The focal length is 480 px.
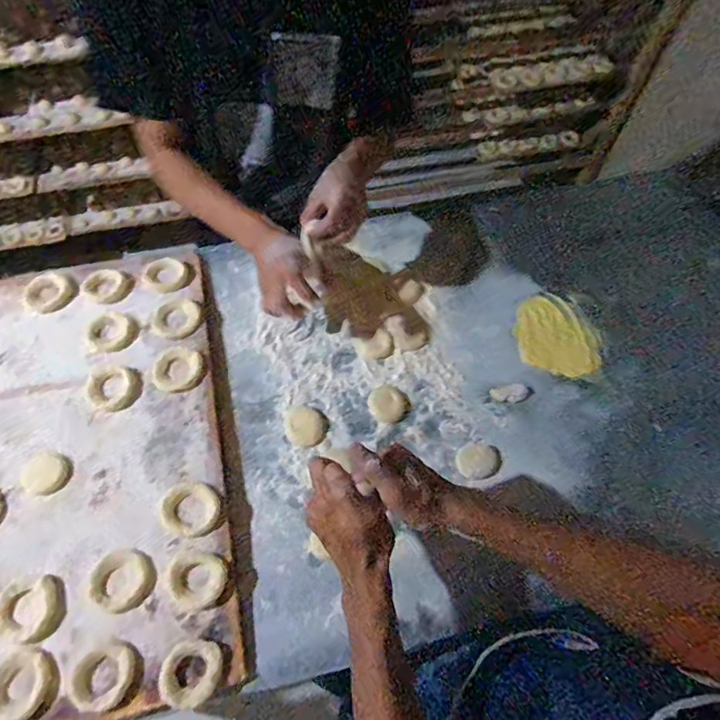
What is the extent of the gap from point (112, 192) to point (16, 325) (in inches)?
48.18

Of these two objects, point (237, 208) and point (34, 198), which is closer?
point (237, 208)

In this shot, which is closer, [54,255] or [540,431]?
[540,431]

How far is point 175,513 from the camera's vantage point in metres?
0.562

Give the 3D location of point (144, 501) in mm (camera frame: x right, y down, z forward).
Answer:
(-256, 168, 568)

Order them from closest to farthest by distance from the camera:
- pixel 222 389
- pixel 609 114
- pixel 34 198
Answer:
pixel 609 114 < pixel 222 389 < pixel 34 198

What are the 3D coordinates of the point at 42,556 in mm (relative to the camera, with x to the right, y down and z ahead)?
(-359, 222, 540)

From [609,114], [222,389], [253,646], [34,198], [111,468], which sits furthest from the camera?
[34,198]

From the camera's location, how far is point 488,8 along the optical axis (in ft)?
1.642

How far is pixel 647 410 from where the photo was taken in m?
0.631

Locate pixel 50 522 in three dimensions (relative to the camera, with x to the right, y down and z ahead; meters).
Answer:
(-0.362, 0.190, 0.559)

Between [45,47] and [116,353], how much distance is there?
1.218 m

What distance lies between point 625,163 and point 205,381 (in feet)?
1.806

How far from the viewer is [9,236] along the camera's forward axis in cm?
161.5

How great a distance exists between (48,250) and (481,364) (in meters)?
1.680

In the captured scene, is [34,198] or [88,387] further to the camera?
[34,198]

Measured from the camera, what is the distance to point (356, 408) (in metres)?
0.656

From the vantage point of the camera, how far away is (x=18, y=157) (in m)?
1.463

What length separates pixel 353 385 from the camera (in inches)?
26.38

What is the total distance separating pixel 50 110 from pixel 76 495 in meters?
1.326

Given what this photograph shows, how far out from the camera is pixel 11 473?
0.588 metres

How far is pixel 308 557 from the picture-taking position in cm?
57.0

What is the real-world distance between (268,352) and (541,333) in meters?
0.401
